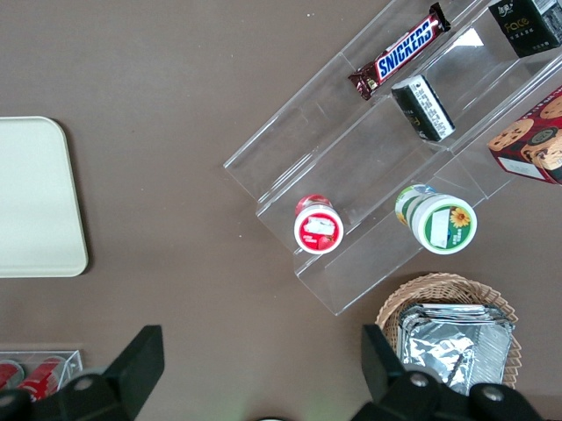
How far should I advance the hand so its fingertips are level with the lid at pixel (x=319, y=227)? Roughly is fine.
22 centimetres
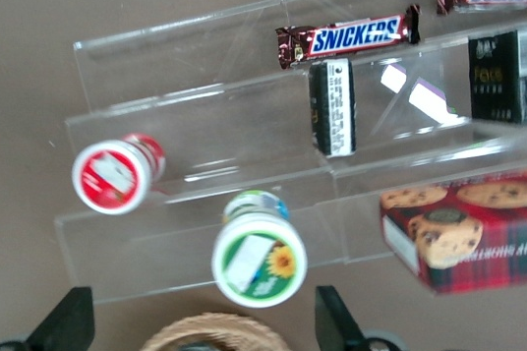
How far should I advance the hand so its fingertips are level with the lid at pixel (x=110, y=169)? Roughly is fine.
13 centimetres
